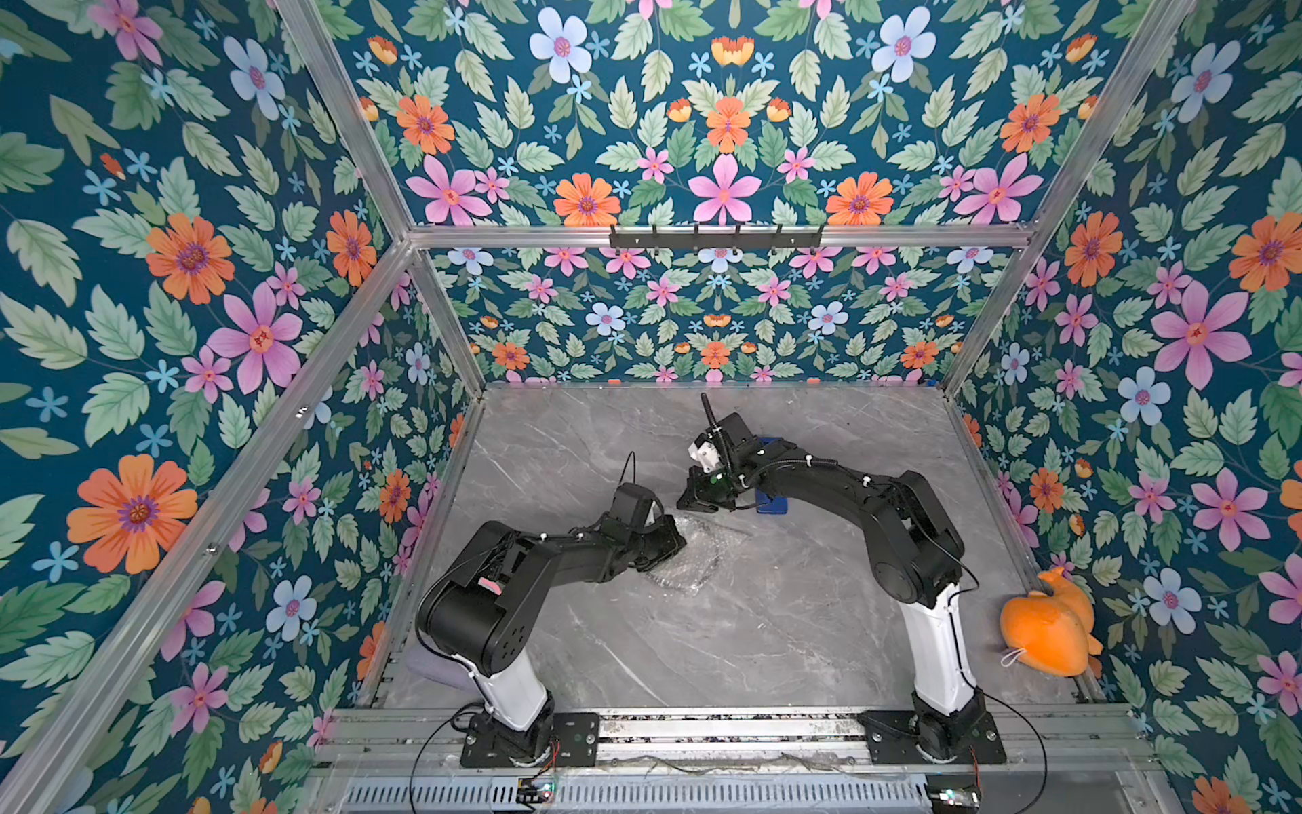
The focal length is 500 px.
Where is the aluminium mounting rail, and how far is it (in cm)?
(351, 738), 77.1 cm
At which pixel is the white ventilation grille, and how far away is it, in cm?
(352, 792), 71.3 cm
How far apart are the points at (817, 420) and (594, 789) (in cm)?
82.7
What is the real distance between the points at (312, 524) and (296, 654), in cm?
18.5
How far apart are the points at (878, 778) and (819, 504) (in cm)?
42.3
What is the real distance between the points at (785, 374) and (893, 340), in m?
0.262
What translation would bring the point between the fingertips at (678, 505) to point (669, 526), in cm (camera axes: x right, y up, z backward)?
-1.3, -2.3, 8.8
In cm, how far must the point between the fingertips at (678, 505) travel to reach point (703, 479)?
10.2
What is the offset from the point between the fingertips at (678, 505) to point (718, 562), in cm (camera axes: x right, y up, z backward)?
7.5, -10.3, 2.6
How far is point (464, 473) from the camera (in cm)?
106.8
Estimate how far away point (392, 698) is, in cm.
79.5
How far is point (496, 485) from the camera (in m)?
1.050
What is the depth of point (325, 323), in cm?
77.3
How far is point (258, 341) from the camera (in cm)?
65.1
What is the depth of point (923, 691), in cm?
65.6
